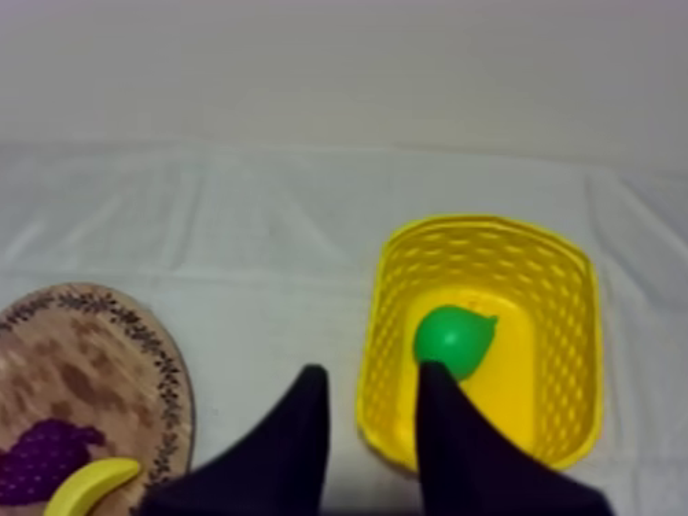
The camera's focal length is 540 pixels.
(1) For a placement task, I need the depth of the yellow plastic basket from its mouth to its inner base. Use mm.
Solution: 103
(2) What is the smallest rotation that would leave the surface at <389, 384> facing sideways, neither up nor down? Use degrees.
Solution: 20
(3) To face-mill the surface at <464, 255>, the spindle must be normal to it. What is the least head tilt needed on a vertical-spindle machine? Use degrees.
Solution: 85
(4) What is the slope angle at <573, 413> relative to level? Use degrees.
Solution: 80
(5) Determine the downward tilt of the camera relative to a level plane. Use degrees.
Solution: 59
